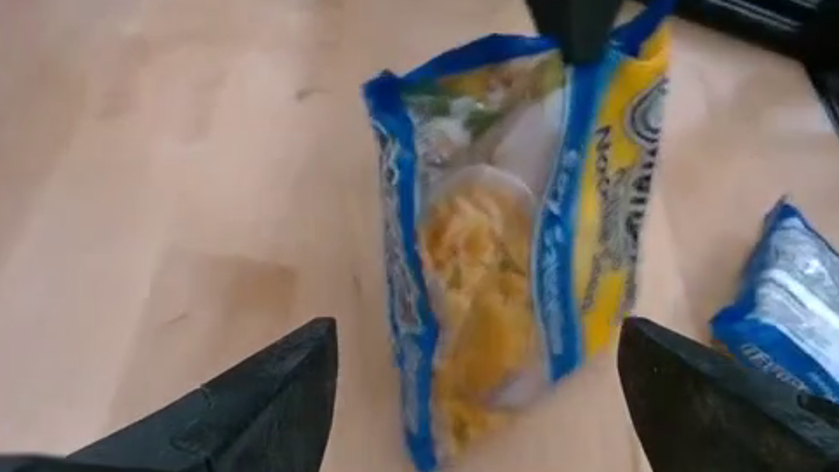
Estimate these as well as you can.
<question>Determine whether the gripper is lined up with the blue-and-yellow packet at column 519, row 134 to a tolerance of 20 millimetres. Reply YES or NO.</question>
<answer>NO</answer>
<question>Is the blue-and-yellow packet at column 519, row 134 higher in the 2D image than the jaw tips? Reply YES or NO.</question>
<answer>YES</answer>
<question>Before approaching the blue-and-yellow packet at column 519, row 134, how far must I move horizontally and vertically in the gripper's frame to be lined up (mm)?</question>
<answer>11 millimetres right, 35 millimetres up</answer>
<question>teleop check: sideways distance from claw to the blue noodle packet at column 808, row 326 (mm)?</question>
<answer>156 millimetres right</answer>
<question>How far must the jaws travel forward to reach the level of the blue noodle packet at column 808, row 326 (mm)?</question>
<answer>approx. 126 millimetres</answer>
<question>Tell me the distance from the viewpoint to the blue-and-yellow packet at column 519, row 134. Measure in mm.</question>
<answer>approx. 141 millimetres</answer>
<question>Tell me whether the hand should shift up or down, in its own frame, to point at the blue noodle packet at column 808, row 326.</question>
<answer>down</answer>
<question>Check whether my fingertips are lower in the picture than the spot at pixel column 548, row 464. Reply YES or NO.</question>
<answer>NO</answer>
